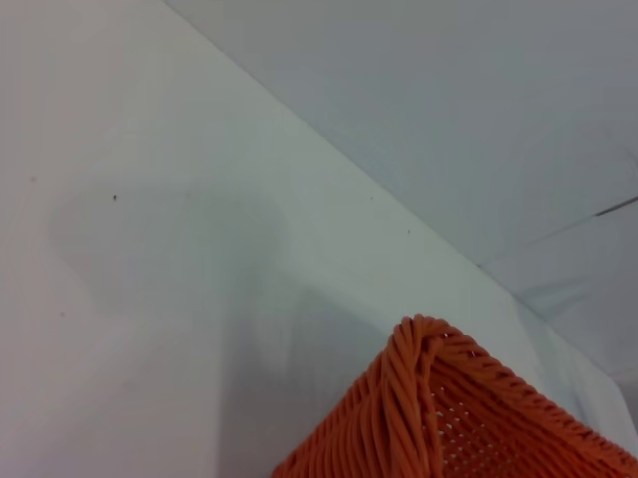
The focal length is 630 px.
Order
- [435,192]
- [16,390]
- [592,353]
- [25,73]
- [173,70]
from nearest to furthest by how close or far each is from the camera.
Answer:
[16,390]
[25,73]
[173,70]
[435,192]
[592,353]

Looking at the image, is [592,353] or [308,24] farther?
[592,353]

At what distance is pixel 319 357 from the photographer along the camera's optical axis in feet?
1.044

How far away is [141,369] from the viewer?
229 millimetres

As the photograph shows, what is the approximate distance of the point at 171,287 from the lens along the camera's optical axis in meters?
0.259

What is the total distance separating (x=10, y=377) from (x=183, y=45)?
0.217 meters

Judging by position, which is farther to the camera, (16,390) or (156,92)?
(156,92)

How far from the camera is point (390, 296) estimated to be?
0.411 meters

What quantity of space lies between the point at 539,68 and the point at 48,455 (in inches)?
13.16

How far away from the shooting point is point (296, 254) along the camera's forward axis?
13.56 inches

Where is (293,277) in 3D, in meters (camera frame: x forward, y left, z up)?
(0.334, 0.013, -0.020)

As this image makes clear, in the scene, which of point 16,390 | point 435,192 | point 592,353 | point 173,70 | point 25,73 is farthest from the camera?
point 592,353

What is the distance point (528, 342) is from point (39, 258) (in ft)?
1.609

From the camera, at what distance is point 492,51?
1.230 ft

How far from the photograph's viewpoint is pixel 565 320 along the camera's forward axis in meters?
0.653

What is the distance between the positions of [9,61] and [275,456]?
0.188 m

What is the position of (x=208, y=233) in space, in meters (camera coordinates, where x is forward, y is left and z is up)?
(0.293, 0.051, 0.003)

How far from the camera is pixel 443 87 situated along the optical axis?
0.397m

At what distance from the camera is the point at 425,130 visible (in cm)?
42.8

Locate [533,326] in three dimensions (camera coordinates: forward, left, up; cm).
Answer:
(63.5, -21.2, -8.7)

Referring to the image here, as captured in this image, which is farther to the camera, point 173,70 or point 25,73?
point 173,70

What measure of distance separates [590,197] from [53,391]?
41.7 cm

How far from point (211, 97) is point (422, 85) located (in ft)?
0.436
